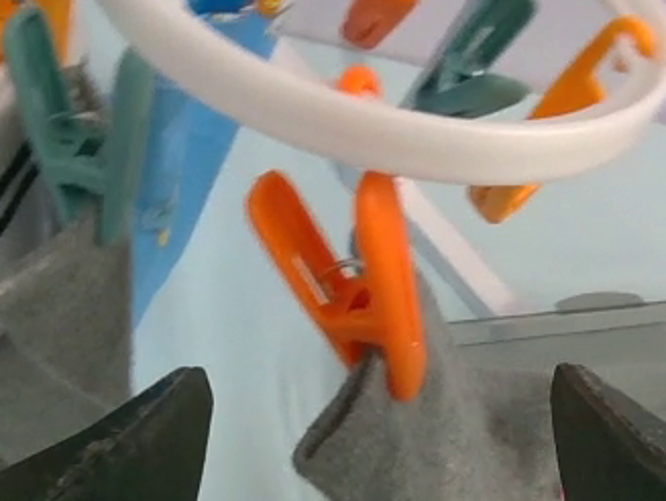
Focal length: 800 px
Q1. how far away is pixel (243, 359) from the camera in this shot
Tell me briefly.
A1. 568 millimeters from the camera.

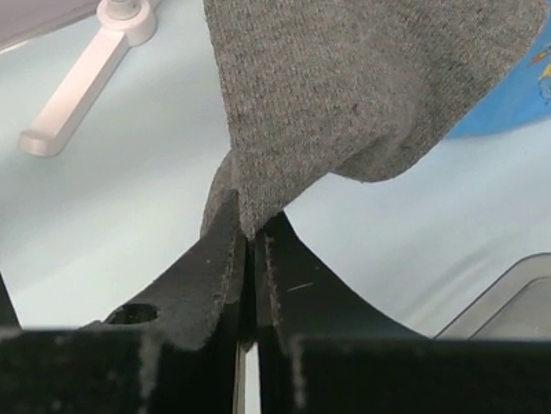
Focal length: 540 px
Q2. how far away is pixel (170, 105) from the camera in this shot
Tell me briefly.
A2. 505 millimeters from the camera.

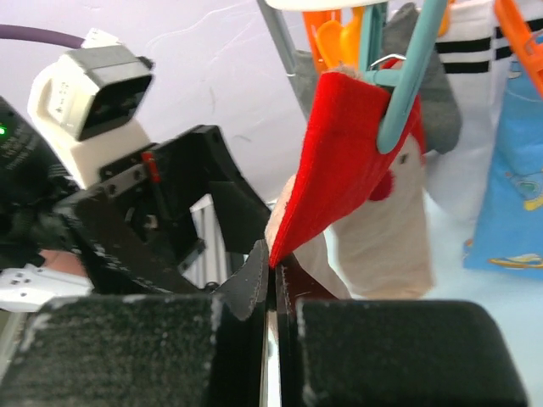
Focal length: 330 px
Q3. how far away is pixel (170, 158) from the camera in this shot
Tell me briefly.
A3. 233 millimeters from the camera.

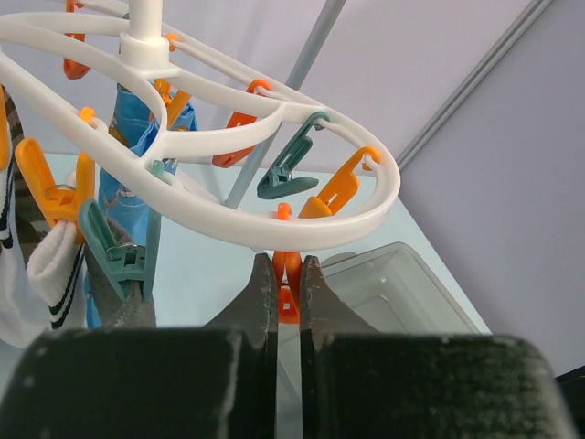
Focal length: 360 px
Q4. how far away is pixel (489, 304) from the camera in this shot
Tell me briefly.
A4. 905 millimeters from the camera.

